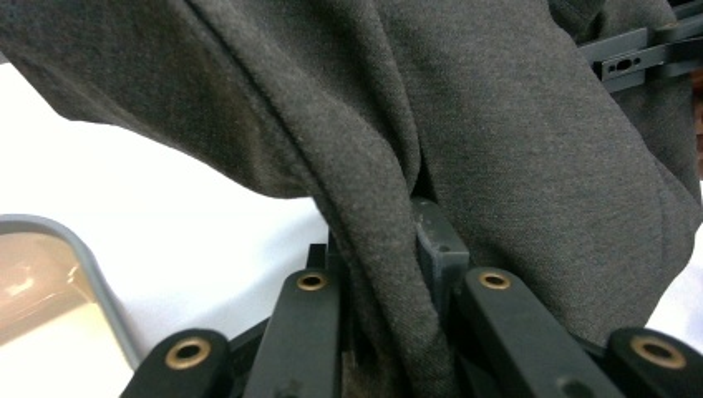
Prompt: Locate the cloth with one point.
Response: <377, 249>

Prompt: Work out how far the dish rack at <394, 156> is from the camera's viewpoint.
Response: There isn't a dish rack in this view.

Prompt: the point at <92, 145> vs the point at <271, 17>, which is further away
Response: The point at <92, 145>

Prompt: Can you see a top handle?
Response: No

